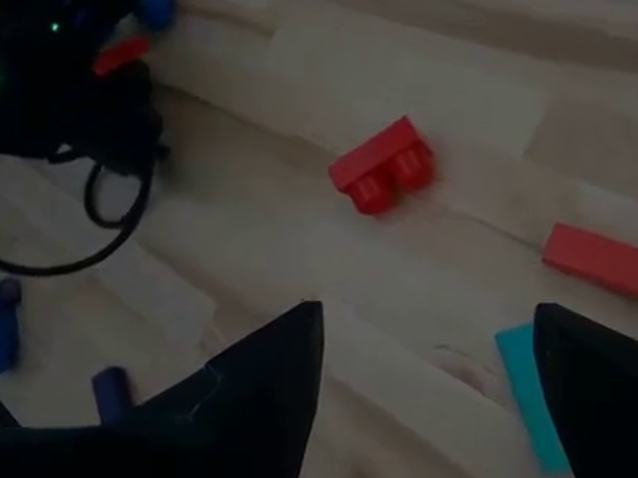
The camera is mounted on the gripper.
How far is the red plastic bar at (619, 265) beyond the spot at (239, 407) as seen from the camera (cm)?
19.3 cm
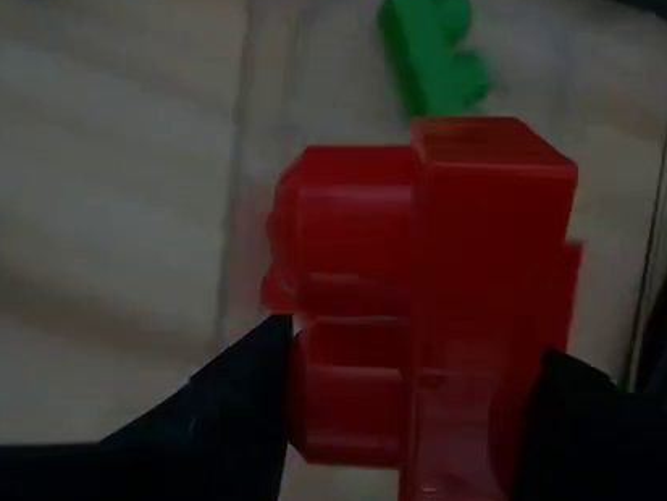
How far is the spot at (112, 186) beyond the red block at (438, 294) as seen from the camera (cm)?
20.5 cm
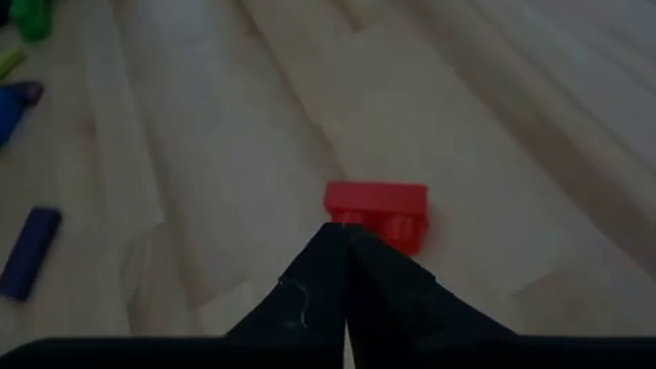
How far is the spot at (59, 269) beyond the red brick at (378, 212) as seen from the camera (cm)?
7.8 cm
